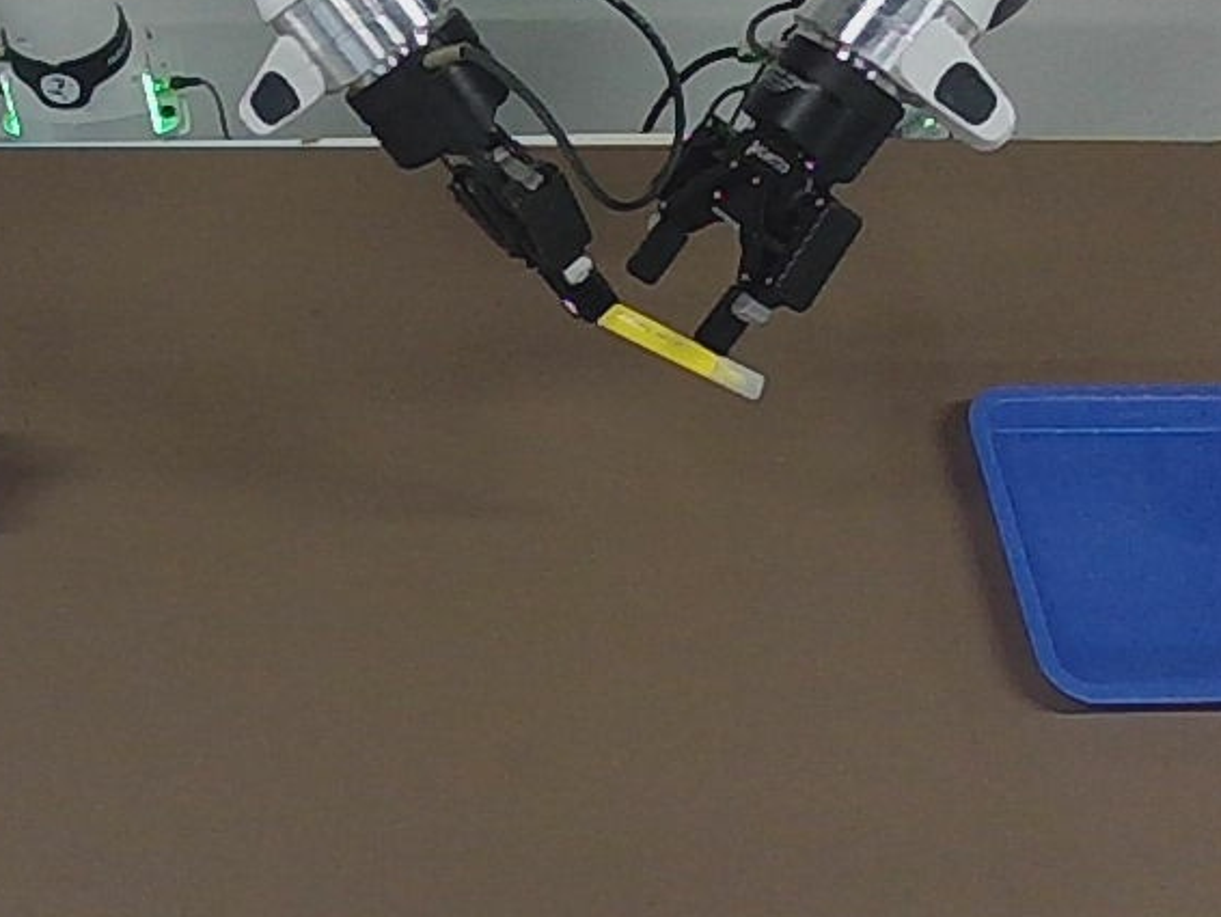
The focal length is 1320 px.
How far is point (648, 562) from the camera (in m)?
0.992
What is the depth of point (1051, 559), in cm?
98.4
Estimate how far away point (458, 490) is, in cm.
102.1
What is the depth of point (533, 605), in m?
0.969
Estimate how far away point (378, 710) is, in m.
0.920
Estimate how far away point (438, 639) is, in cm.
95.1
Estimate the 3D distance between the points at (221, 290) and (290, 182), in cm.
13.7
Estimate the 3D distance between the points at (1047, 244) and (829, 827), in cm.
57.9
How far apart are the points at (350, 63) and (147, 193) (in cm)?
60.7
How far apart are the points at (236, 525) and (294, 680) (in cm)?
13.6
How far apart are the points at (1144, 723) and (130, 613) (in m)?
0.719
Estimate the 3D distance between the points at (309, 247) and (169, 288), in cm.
12.6
